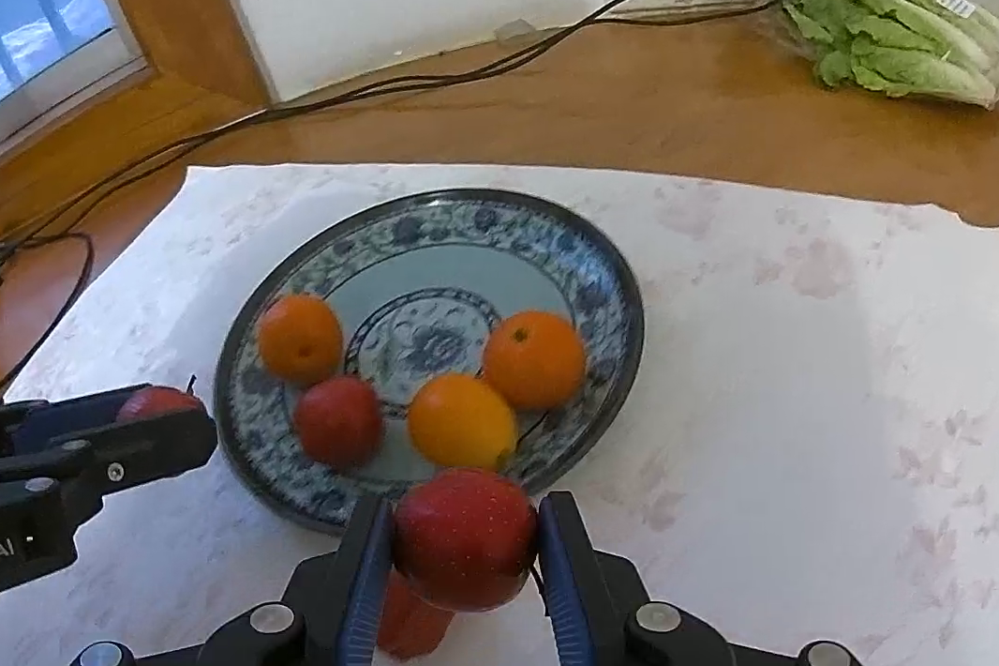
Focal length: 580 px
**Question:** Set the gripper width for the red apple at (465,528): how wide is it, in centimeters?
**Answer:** roughly 2.7cm

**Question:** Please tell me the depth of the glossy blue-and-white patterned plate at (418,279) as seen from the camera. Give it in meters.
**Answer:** roughly 0.262m

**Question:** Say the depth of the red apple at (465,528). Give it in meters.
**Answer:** roughly 0.106m

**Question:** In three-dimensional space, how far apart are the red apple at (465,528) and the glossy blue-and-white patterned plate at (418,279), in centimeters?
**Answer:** roughly 17.2cm

